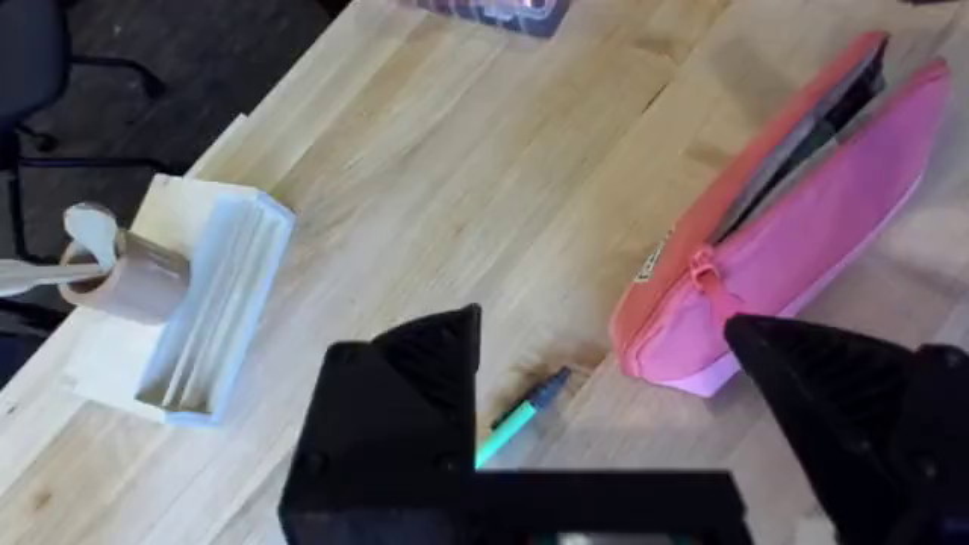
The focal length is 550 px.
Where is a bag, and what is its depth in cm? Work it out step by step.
Pixel: (812, 188)
Edge pixels: (730, 164), (839, 268)
Apparent size = √((839 - 730)² + (268 - 164)²) = 151 px
Real size ≈ 8.0 cm
Depth = focal length × real size / apparent size = 550 × 8.0 / 151 = 29.1 cm
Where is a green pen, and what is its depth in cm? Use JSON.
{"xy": [542, 394], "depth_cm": 35.7}
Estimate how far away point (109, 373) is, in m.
0.41
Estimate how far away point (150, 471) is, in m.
0.43
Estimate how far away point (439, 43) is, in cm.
49.4
